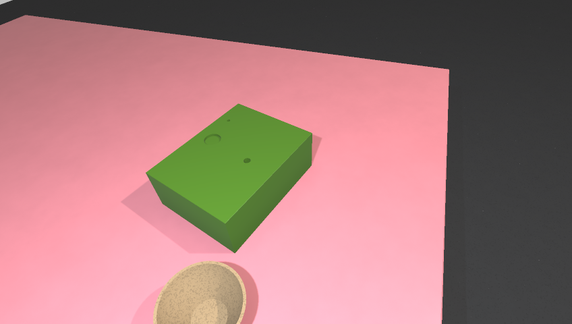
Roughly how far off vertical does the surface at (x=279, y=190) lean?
About 0°.
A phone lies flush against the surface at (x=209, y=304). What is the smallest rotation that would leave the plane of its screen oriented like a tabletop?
About 0°.
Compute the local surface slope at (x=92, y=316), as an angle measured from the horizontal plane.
About 0°.
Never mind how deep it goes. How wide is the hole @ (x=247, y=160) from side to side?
About 1 cm.
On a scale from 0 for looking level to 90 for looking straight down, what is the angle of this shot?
About 45°.
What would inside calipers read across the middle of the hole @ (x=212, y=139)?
About 3 cm.
